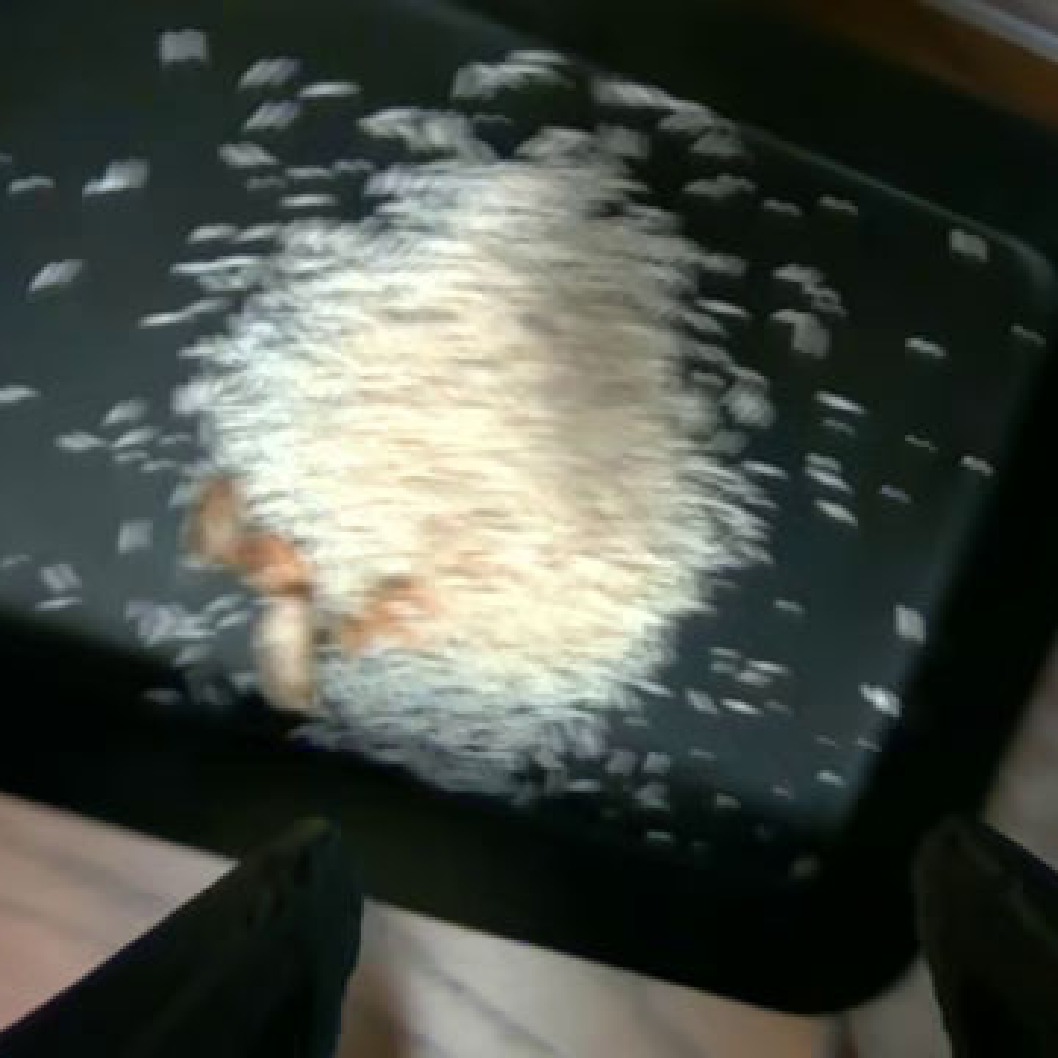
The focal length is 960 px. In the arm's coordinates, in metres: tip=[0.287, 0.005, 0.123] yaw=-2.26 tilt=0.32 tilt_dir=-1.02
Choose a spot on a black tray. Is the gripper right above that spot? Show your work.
Black tray: at (750, 900)
Where the gripper would land: (567, 593)
Gap right in the image ≈ 0.045 m
Gap up in the image ≈ -0.080 m
Image right, in the arm's axes = (cos(yaw), sin(yaw)) = (cos(-2.26), sin(-2.26)) = (-0.636, -0.772)
Image up, in the arm's axes = (-sin(yaw), cos(yaw)) = (0.772, -0.636)
Move = gap right × image right + gap up × image up = 0.045 × (-0.636, -0.772) + (-0.080) × (0.772, -0.636) = (-0.090, 0.016) m
Goal = tip + move = (0.287, 0.005) + (-0.090, 0.016) = (0.197, 0.021) m
Distance to move = √((-0.090)² + 0.016²) = 0.091 m
Lined up (within 0.02 m)? 0.091 ≥ 0.02, so no
